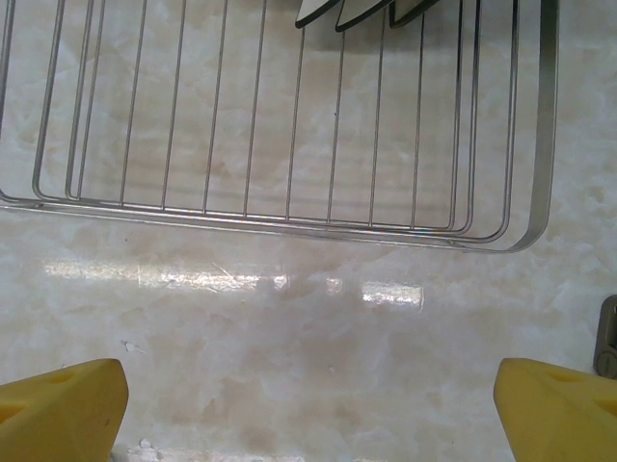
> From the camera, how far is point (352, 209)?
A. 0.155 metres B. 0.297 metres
B
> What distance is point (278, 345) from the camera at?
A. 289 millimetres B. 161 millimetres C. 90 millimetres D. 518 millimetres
A
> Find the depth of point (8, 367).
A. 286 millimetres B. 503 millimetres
A
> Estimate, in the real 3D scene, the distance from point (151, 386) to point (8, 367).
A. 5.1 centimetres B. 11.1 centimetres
B
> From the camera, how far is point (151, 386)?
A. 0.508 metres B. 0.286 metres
B
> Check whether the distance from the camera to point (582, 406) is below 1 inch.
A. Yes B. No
B
